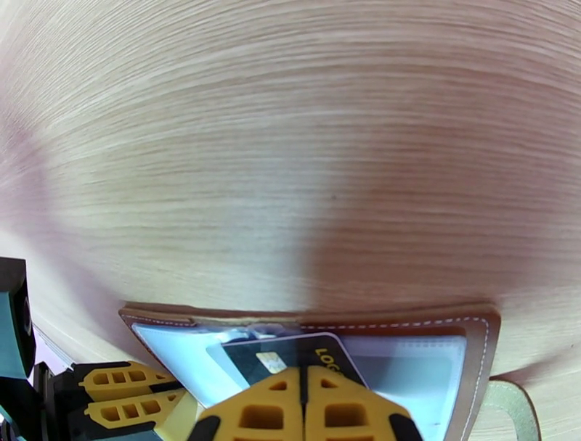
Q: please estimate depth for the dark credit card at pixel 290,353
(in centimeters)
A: 9.3 cm
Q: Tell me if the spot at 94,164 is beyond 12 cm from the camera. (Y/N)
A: N
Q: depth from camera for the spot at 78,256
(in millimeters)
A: 122 mm
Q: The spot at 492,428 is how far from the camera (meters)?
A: 0.100 m
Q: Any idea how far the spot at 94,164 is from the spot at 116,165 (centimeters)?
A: 1.4 cm
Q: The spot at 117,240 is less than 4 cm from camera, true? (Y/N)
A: N
